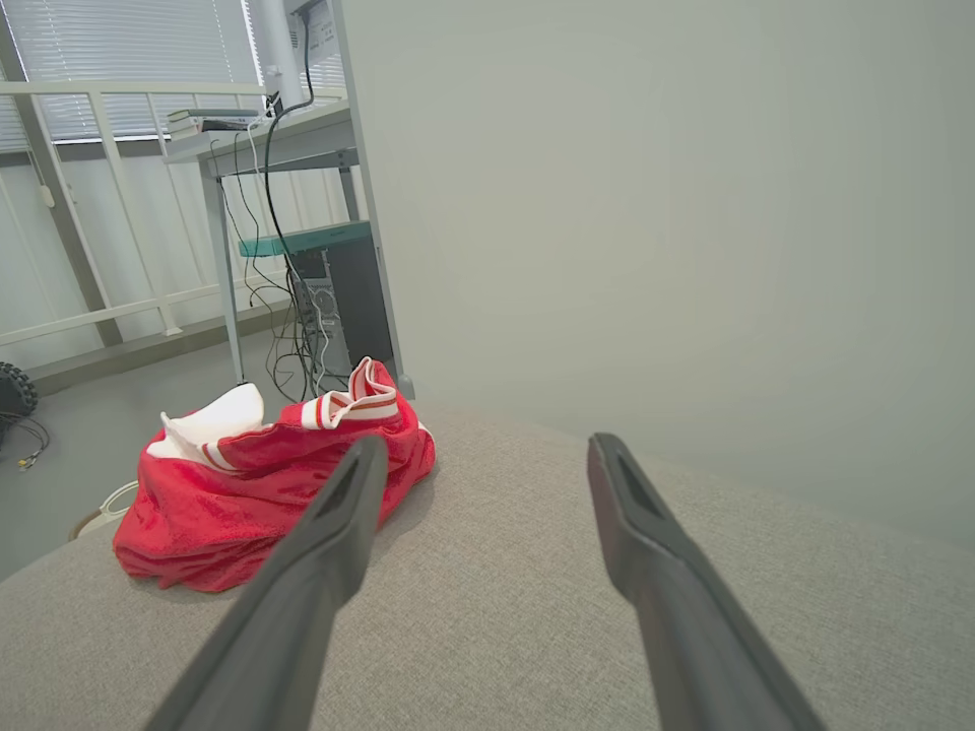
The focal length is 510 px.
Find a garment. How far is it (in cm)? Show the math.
Location: (258, 499)
Endpoints: (116, 532), (417, 415)
Size in the image = sqrt((417 - 116)^2 + (532 - 415)^2) = 323 px
Actual size ≈ 21.4 cm
Distance = focal length * actual size / size in the image = 510 * 21.4 / 323 = 33.8 cm
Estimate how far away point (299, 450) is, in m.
0.305
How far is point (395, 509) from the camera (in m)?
0.381
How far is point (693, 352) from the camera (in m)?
0.636
